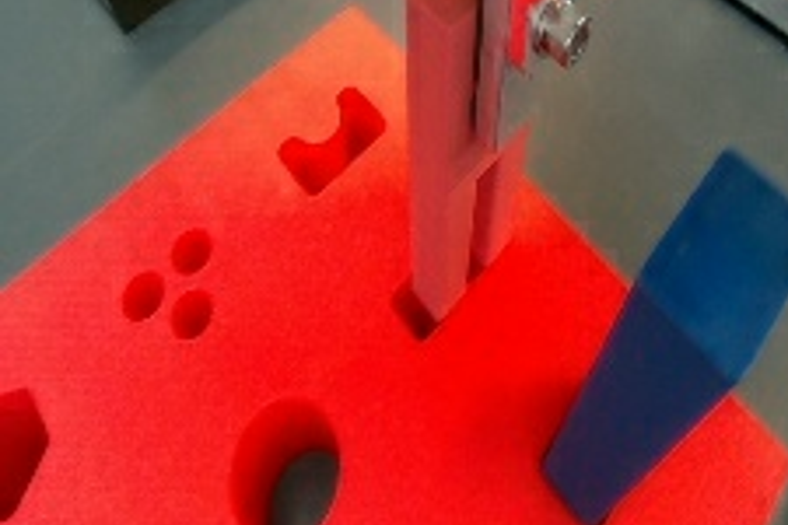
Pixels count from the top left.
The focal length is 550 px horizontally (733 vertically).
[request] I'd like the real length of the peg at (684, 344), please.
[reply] approximately 0.100 m
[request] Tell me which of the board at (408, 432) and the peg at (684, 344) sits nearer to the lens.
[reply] the peg
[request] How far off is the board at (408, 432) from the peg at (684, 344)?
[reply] approximately 0.109 m
